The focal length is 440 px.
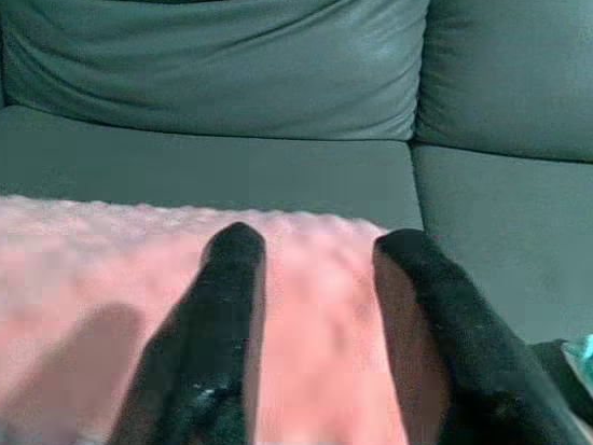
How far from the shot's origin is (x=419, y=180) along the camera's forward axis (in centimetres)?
53.9

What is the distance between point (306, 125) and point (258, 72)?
86 mm

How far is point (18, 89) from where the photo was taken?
1.780 feet

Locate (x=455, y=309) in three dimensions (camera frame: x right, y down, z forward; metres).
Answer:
(0.024, 0.013, 0.068)

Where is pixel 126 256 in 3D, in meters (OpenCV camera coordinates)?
(-0.068, 0.014, 0.175)

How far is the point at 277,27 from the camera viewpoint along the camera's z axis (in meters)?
0.484

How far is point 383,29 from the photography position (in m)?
0.511

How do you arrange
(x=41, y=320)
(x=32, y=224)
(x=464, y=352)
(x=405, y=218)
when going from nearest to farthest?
(x=464, y=352)
(x=41, y=320)
(x=32, y=224)
(x=405, y=218)

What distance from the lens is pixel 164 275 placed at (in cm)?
16.1

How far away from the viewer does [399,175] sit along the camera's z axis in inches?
20.79

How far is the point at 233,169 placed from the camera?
49.2 centimetres

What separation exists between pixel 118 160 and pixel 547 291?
45.9 centimetres

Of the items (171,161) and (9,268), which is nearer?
(9,268)

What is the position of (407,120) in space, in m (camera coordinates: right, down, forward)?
(0.145, -0.134, 0.577)

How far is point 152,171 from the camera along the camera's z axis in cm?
47.8

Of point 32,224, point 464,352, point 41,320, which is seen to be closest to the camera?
point 464,352

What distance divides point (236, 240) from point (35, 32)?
0.534m

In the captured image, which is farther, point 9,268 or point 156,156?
point 156,156

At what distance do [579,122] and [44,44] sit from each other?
630mm

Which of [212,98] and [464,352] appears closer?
[464,352]

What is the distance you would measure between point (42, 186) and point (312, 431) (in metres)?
0.431

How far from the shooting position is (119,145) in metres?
0.507

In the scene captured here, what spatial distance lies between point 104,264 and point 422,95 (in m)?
0.501
